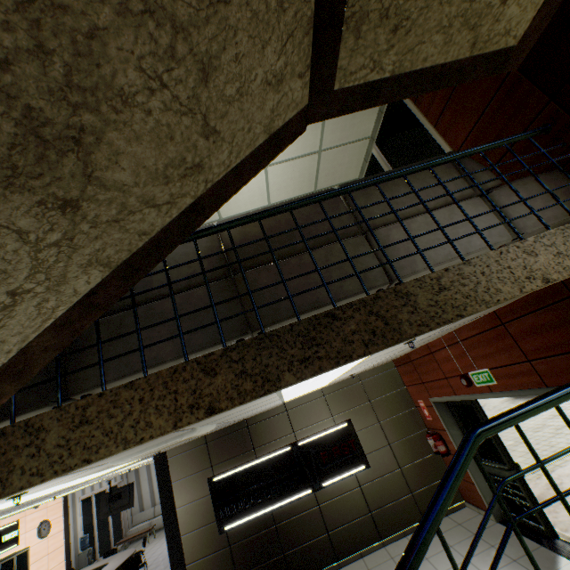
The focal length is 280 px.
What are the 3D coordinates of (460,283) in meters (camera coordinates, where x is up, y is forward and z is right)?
(0.01, 1.66, 1.02)

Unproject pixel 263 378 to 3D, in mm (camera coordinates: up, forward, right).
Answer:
(-479, 1453, -111)

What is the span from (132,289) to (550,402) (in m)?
2.44

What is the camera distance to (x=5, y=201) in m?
1.00

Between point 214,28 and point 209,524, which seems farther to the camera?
point 209,524

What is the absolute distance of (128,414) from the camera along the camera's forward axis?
4.57ft

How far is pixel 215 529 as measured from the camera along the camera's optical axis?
19.9 feet

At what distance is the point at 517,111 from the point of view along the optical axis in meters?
2.72

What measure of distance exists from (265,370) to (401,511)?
696cm

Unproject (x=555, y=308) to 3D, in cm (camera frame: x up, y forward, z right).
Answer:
(-25, 299, 284)

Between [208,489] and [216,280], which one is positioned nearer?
[216,280]

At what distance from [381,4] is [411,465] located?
7.85 metres

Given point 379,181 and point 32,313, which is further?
point 379,181

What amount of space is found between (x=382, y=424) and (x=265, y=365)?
21.5ft

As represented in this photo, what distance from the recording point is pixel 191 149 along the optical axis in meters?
1.51

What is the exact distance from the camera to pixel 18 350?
139 centimetres

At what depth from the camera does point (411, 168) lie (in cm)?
234

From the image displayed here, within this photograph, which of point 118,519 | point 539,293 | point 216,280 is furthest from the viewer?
point 118,519

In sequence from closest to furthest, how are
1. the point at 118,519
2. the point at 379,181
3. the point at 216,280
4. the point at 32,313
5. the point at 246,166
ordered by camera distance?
1. the point at 32,313
2. the point at 246,166
3. the point at 216,280
4. the point at 379,181
5. the point at 118,519

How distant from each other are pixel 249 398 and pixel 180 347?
2.30ft

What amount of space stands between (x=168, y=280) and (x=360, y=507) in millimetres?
6878

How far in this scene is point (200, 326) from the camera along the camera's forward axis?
184cm

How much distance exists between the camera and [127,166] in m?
1.28
